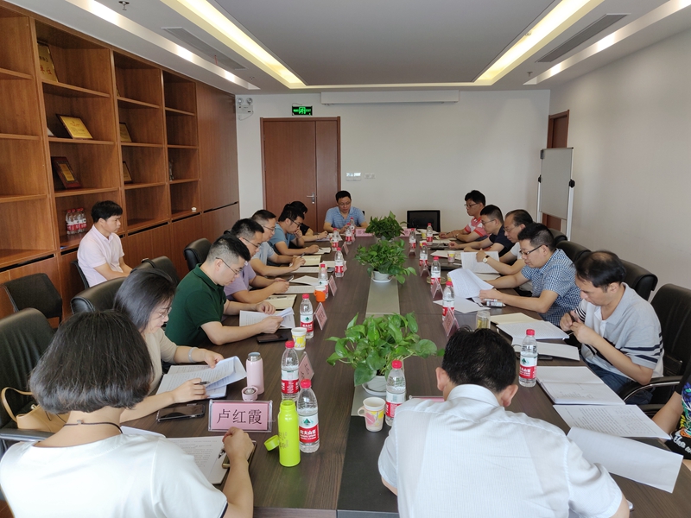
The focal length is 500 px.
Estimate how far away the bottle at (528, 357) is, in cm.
205.6
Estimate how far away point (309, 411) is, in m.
1.571
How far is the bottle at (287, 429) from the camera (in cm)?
145.3
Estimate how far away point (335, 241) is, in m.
5.057
